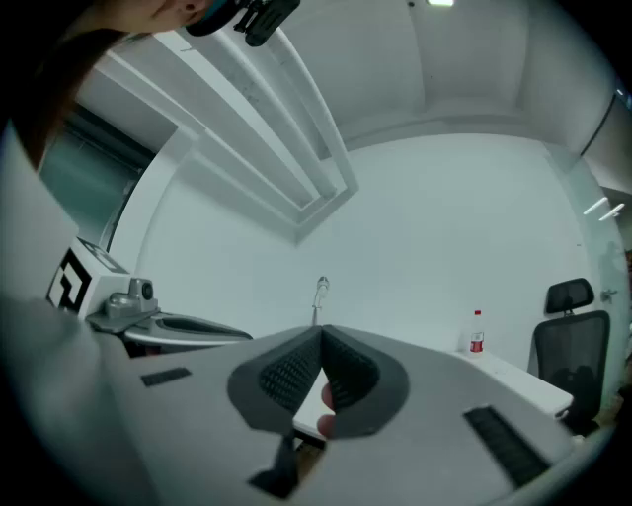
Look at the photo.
Of the point at (322, 153) and the point at (286, 235), the one farther from the camera is the point at (322, 153).
The point at (347, 140) has a depth from the camera of 158.7 centimetres.
The point at (258, 239) sits 89.5 centimetres from the camera.
